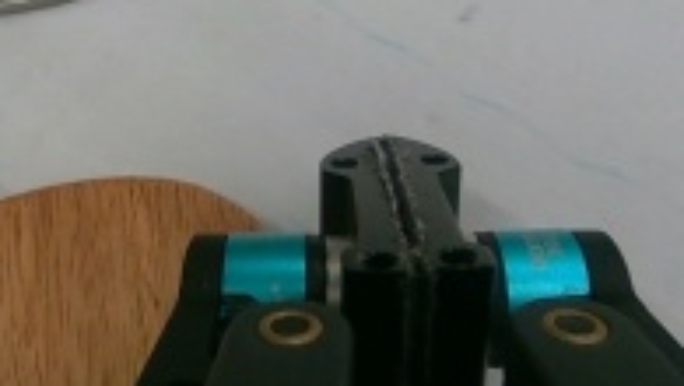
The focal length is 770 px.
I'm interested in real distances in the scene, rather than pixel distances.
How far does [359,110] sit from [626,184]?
0.138ft

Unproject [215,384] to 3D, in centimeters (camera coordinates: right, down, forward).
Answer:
(-0.9, 1.4, 5.6)

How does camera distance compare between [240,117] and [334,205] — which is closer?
[334,205]

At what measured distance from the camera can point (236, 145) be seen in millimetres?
122

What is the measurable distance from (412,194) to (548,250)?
0.050 ft

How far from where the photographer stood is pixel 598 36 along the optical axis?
0.415 feet

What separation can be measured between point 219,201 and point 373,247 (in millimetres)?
42

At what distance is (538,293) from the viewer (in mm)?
74

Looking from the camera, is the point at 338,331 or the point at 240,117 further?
the point at 240,117

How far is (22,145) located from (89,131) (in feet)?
0.037

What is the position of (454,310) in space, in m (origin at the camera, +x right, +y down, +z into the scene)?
(0.010, 0.011, 0.070)

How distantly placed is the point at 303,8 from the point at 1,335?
0.237ft

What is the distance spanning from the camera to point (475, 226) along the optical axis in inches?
4.47

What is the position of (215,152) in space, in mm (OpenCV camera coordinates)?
(-20, -6, 122)

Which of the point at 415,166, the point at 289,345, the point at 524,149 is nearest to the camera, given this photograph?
the point at 289,345

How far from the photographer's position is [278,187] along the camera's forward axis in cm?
11.8

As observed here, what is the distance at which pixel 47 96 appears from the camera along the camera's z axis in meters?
0.128

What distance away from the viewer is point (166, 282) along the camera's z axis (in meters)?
0.104

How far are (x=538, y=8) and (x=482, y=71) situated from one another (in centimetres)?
1.6

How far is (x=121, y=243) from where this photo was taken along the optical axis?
0.351 ft

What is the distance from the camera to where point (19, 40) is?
5.28 inches

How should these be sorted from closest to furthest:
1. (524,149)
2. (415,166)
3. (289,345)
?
(289,345)
(415,166)
(524,149)

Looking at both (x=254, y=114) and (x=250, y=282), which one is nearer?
(x=250, y=282)
